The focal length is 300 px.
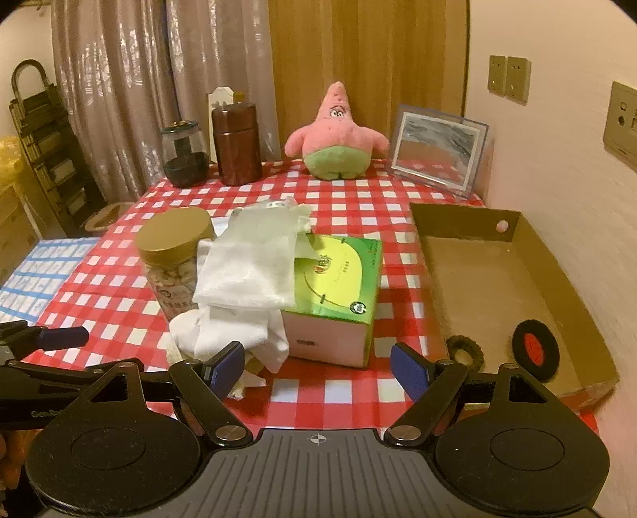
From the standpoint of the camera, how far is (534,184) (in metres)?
0.384

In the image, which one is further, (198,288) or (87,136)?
(87,136)

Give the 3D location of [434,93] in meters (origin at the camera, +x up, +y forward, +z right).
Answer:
(0.474, 0.622, 0.300)

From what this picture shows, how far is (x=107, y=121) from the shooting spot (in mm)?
1423

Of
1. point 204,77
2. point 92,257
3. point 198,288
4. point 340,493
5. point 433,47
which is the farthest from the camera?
point 204,77

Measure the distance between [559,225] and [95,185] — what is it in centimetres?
266.0

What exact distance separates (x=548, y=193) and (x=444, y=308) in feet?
0.850

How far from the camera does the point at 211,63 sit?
123.8cm

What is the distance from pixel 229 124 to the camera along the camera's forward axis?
59.0cm

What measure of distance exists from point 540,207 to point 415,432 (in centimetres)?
48.1

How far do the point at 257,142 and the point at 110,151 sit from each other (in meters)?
1.711

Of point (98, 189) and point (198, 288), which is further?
point (98, 189)

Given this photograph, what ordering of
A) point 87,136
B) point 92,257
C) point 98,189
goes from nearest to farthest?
point 92,257 → point 87,136 → point 98,189

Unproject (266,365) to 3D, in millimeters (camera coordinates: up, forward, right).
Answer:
(-85, 271, -49)

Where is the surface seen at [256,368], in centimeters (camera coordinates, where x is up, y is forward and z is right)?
(-9.4, 28.9, -6.3)

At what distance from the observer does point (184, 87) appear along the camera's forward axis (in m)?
1.322

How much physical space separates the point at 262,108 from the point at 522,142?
1372 mm

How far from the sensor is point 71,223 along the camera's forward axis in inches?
63.06

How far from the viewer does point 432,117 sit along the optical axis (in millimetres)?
558

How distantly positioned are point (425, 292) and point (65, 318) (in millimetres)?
552

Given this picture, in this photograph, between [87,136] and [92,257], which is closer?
[92,257]

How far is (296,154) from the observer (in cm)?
65.4

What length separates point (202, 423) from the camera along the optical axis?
0.209 ft
